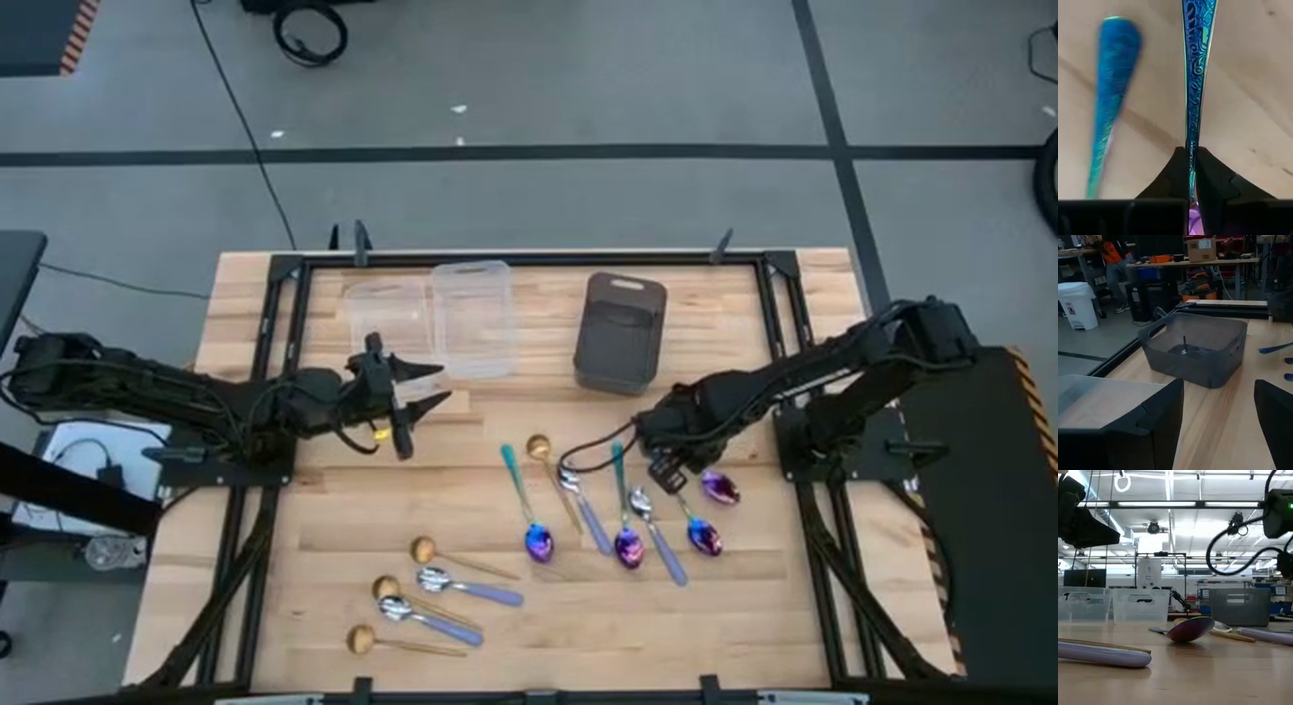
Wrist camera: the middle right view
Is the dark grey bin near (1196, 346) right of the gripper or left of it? Left.
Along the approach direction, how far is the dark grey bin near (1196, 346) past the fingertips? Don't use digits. Sixteen inches.
